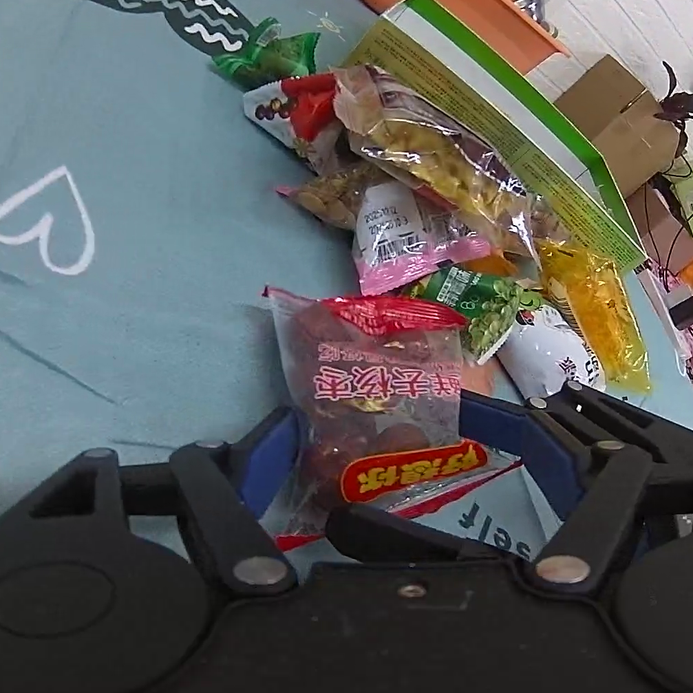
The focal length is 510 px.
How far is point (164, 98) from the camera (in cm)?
22.0
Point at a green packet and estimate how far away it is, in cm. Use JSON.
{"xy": [488, 301], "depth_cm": 24.4}
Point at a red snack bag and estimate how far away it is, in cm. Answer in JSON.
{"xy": [370, 367], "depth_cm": 15.1}
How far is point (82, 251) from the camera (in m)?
0.149
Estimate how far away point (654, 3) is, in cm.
84.4
